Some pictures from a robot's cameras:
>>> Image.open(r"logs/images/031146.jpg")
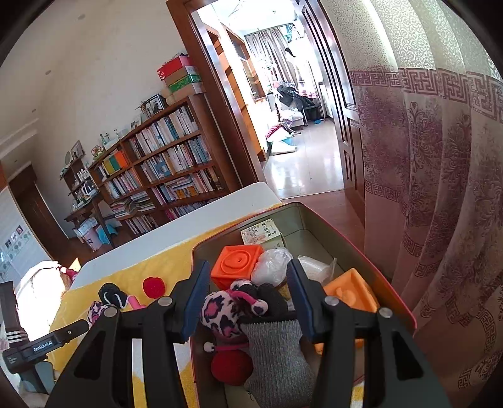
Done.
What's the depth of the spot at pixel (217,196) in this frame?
154.4 centimetres.

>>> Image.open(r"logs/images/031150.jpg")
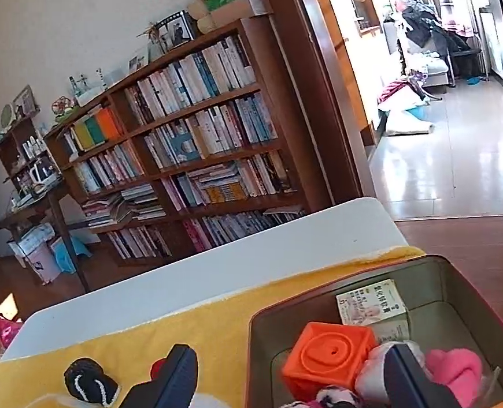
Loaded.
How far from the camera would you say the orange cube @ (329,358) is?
22.0 centimetres.

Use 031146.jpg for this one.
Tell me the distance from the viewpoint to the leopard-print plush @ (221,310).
16.1 centimetres.

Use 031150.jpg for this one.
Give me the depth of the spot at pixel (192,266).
56.8 centimetres.

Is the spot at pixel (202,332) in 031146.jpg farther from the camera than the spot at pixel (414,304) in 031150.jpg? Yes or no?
No.

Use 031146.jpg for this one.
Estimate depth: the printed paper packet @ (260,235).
26.2 centimetres.

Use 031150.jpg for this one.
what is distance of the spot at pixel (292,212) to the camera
158.6 centimetres.

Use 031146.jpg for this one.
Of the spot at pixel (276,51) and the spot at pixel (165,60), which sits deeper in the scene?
The spot at pixel (276,51).

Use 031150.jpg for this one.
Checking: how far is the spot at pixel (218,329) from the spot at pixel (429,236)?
139.8 centimetres.

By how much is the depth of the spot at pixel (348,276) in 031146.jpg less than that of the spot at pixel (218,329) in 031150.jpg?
24.9 centimetres.

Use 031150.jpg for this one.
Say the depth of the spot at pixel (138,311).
50.3 centimetres.

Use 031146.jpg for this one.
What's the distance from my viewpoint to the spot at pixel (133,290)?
32.9 centimetres.

